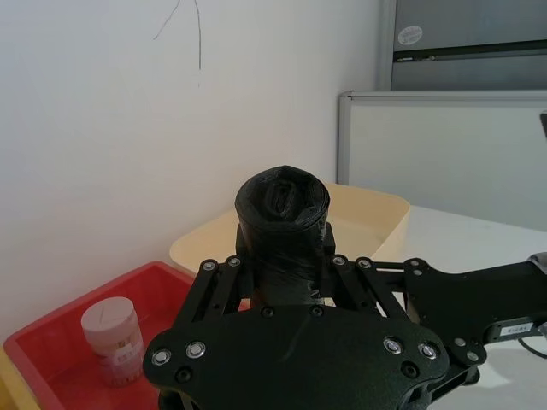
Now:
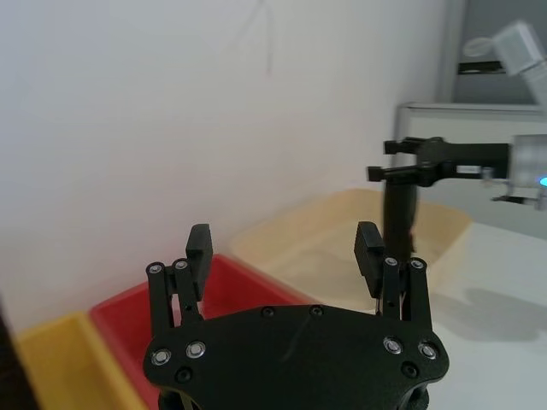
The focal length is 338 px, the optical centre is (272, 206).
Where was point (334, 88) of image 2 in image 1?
[272, 78]
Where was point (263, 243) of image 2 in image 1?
[207, 245]
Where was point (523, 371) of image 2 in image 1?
hidden
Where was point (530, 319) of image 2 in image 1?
hidden
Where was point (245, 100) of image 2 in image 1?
[175, 94]
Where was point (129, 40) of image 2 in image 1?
[24, 28]
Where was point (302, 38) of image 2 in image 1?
[232, 26]
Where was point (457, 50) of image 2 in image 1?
[392, 39]
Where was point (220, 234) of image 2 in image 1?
[159, 239]
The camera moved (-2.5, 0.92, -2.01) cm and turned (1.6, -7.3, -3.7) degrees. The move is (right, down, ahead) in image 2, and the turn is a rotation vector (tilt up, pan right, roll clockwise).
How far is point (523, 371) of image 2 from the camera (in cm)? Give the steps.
Same point in image 1: hidden, so can't triangulate
Depth ≈ 38.8 cm
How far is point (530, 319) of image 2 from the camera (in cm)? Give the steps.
Same point in image 1: hidden, so can't triangulate
Depth ≈ 46.5 cm
